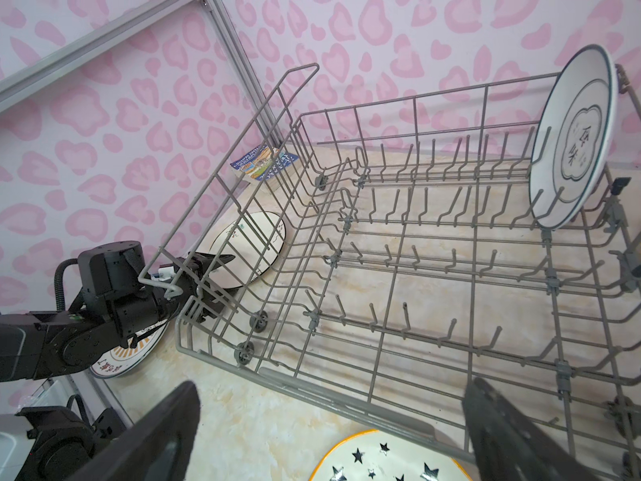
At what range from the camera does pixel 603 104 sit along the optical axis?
267 mm

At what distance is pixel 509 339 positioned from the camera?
1.119 feet

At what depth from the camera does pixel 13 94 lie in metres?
0.448

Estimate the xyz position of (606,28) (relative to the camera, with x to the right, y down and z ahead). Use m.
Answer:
(0.395, -0.274, 0.360)

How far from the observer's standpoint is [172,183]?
0.710 metres

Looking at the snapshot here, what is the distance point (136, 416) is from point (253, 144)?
705 millimetres

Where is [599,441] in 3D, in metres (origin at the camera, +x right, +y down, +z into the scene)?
(0.276, 0.185, 0.255)

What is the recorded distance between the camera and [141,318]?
0.396 metres

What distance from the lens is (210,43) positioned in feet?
2.291

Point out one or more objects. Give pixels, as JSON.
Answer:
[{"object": "rayed plate", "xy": [129, 353]}]

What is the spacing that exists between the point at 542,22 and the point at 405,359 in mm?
506

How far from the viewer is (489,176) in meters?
0.485

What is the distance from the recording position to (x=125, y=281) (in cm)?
37.6

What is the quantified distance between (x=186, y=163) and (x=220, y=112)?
16.8cm

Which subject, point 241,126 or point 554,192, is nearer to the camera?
point 554,192

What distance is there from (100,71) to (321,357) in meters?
0.666

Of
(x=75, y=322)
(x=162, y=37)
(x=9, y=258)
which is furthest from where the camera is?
(x=162, y=37)

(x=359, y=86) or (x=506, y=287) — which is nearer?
(x=506, y=287)
